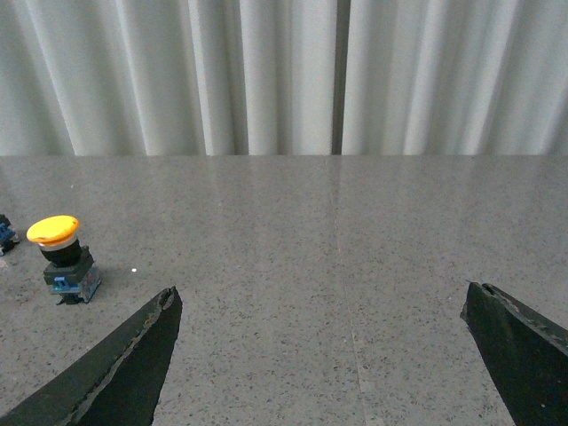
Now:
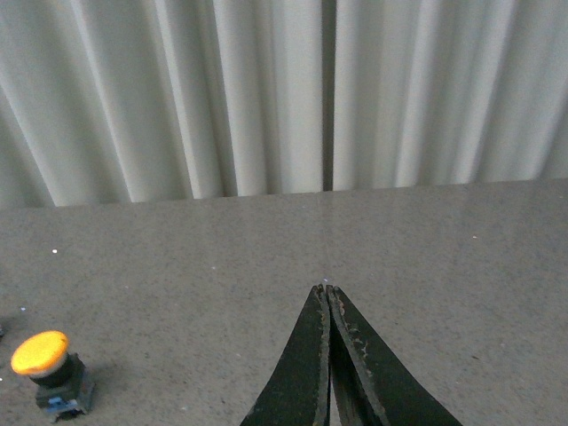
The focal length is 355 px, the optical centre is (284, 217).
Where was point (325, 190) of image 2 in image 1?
[333, 154]
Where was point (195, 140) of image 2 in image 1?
[211, 97]
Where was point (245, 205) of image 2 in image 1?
[255, 161]
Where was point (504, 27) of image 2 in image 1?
out of view
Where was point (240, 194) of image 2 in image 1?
[251, 154]
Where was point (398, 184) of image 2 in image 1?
[405, 152]
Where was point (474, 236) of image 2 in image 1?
[477, 193]
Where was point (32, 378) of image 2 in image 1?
[43, 251]
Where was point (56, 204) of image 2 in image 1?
[76, 154]
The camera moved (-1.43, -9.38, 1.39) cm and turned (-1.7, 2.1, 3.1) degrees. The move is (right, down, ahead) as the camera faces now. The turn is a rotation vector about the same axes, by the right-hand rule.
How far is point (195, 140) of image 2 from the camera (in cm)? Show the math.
In image 1: (211, 97)
Lens distortion: small
Corrected for the turn = (211, 97) rotated by (1.7, -2.1, -3.1) degrees = (190, 89)
Shift in y = 89 - 140 = -51 px
Pixels from centre = 89 - 217 = -128 px
Depth = (focal length × move down - pixels from centre × move ahead) / shift = (355 × (-9.38) - (-128) × 1.39) / (-51) = (-3329.9 - (-177.92)) / (-51) = -3151.98 / (-51) = 61.8 cm
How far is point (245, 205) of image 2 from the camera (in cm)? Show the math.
In image 1: (255, 161)
Lens distortion: small
Corrected for the turn = (255, 161) rotated by (1.7, -2.1, -3.1) degrees = (238, 152)
Shift in y = 152 - 205 = -53 px
Pixels from centre = 152 - 217 = -65 px
Depth = (focal length × move down - pixels from centre × move ahead) / shift = (355 × (-9.38) - (-65) × 1.39) / (-53) = (-3329.9 - (-90.35)) / (-53) = -3239.55 / (-53) = 61.1 cm
